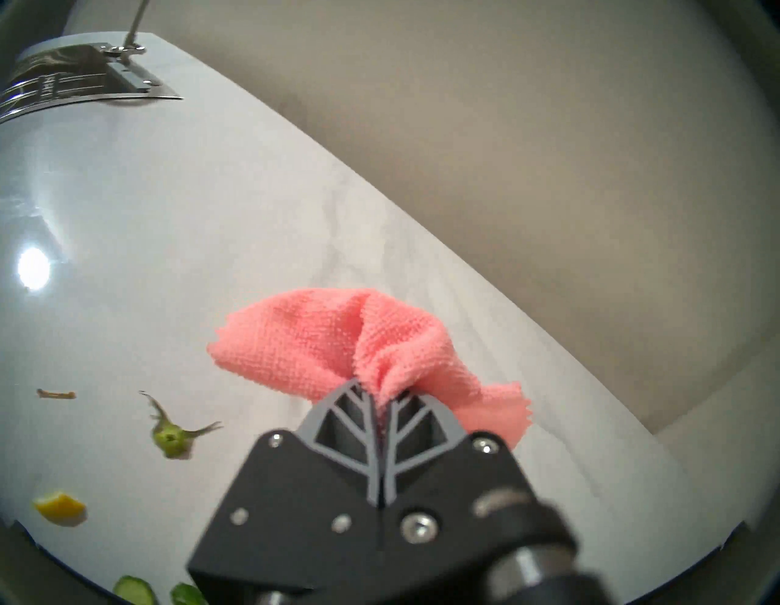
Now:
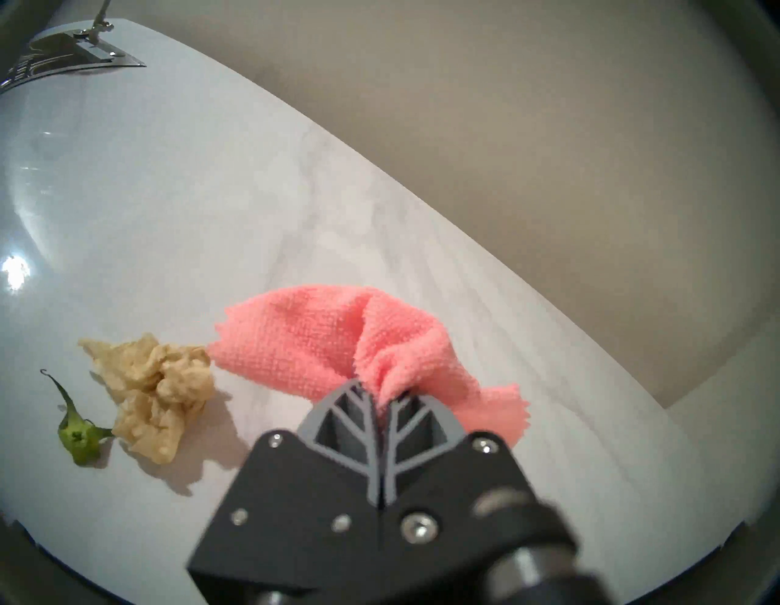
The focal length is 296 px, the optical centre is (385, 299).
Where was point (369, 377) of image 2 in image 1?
moved
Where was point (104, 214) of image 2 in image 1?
[162, 259]
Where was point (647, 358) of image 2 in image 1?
[642, 385]
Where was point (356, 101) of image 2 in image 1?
[373, 135]
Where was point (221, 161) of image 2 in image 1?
[255, 205]
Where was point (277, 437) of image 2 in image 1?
on the gripper
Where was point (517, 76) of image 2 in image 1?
[523, 118]
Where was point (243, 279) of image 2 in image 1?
hidden
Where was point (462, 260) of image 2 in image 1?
[462, 292]
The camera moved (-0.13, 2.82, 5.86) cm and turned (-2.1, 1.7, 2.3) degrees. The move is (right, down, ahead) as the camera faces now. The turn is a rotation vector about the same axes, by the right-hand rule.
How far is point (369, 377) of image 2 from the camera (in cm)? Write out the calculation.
Match in image 1: it moved, so can't triangulate
Depth by eye ≈ 10.4 cm
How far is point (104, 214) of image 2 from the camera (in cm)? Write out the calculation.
Match in image 1: (162, 259)
Lens distortion: too large to triangulate
Depth by eye ≈ 19.4 cm
